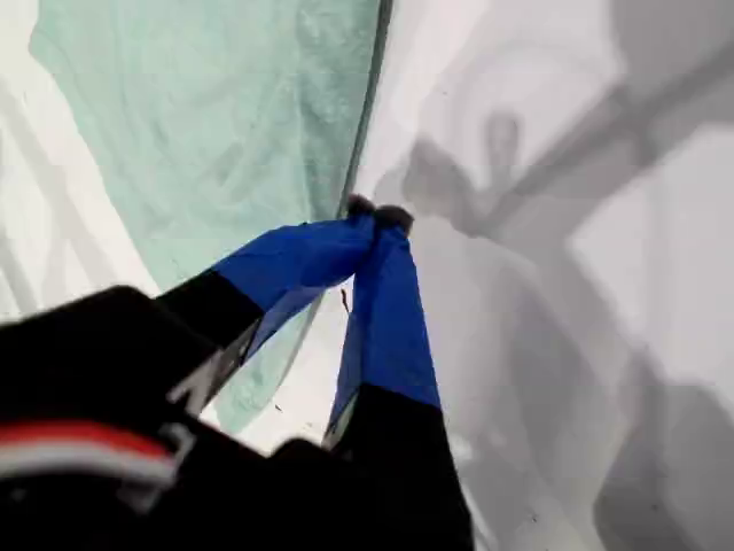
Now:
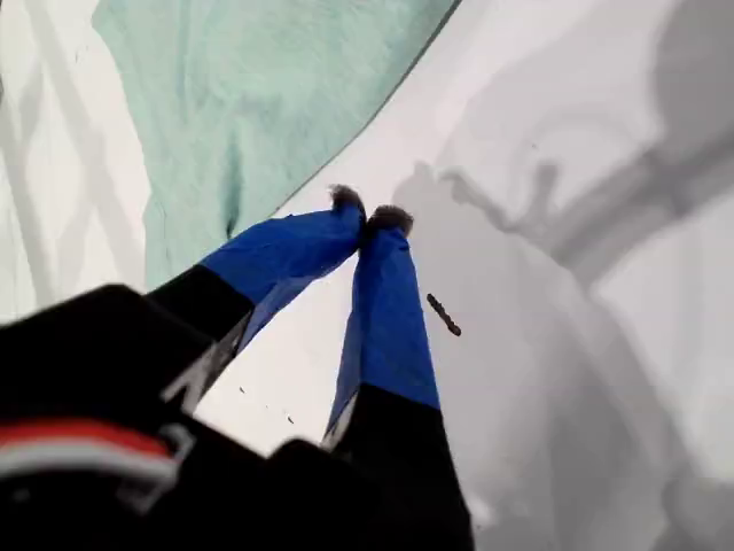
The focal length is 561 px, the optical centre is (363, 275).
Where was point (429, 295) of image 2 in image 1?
hidden
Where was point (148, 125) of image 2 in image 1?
[101, 146]
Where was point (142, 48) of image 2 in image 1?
[83, 72]
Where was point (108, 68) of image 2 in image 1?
[56, 100]
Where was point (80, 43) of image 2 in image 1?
[27, 83]
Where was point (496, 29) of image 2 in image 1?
out of view
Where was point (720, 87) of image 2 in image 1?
out of view
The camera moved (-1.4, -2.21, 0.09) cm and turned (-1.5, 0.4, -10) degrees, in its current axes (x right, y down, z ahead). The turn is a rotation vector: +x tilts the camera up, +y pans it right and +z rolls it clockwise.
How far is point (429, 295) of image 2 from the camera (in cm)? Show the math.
Match in image 1: hidden, so can't triangulate
Depth ≈ 19.3 cm
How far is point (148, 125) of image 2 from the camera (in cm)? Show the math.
Match in image 1: (101, 146)
Lens distortion: small
Without the rotation = (101, 146) rotated by (1.5, -0.4, 10) degrees = (122, 86)
Parallax in y = 86 - 125 = -39 px
Pixels from centre = 86 - 275 = -189 px
Depth = (focal length · move down - pixels from centre · move ahead) / parallax = (561 · (-2.21) - (-189) · 0.09) / (-39) = (-1239.81 - (-17.01)) / (-39) = -1222.8 / (-39) = 31.4 cm
